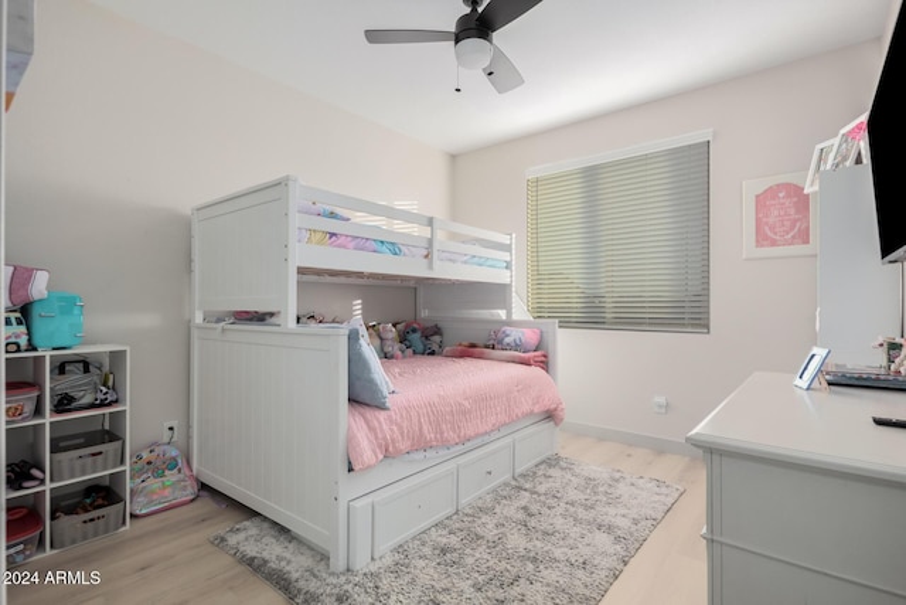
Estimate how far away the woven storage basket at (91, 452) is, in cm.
202.5
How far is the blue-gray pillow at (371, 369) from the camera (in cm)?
190.9
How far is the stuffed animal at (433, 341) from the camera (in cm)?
377.7
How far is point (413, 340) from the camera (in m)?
3.678
